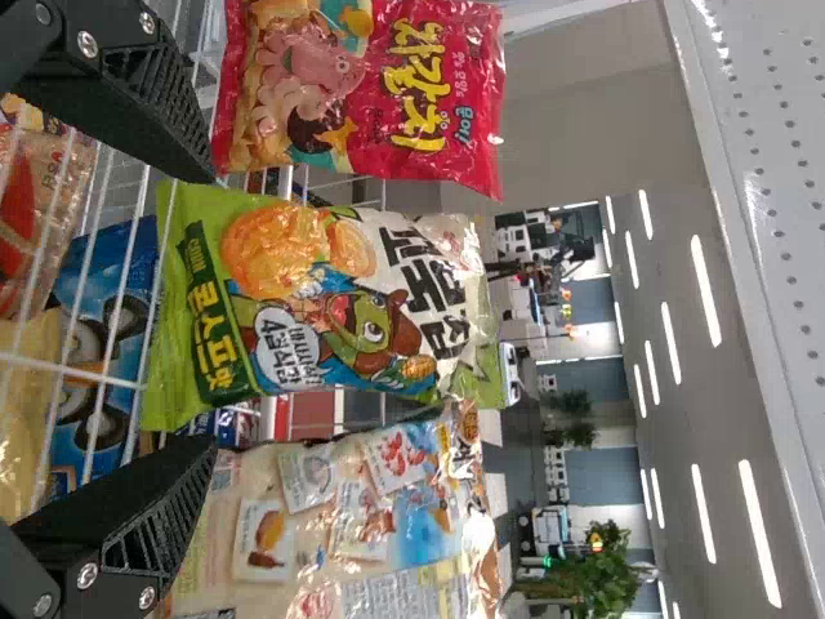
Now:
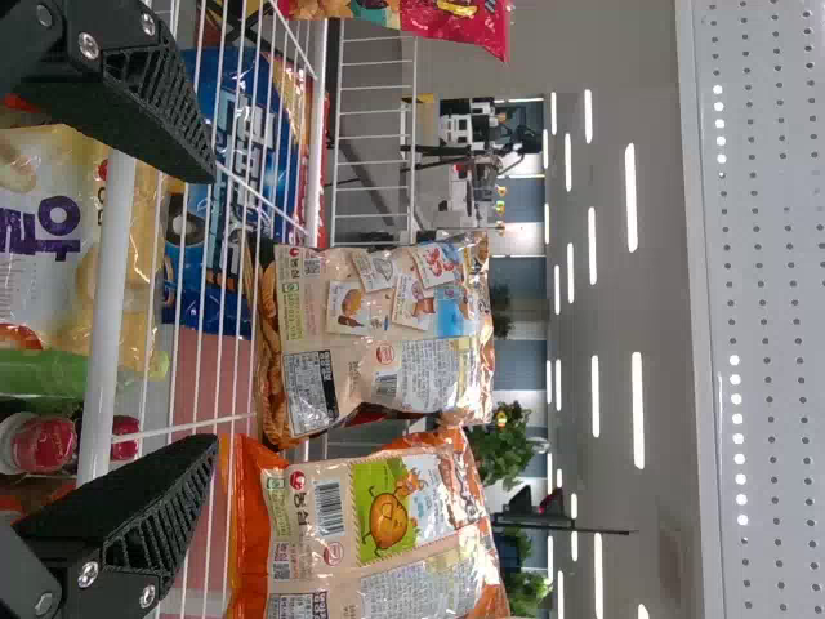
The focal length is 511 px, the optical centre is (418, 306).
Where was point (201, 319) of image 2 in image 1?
hidden
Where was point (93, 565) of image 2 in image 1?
on the gripper
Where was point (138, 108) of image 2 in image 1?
on the gripper
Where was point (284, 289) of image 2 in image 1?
hidden
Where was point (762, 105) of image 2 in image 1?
out of view
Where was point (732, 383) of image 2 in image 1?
out of view
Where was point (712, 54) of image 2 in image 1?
[749, 142]
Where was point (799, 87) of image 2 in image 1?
out of view
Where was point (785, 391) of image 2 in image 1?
out of view
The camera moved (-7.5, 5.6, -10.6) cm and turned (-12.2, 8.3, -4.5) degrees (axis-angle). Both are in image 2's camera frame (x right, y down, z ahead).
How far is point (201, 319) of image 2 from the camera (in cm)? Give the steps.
Match in image 1: hidden, so can't triangulate
Depth by eye ≈ 42.3 cm
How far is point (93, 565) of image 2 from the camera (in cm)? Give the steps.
Match in image 1: it moves with the camera, so can't triangulate
Depth by eye ≈ 8.6 cm
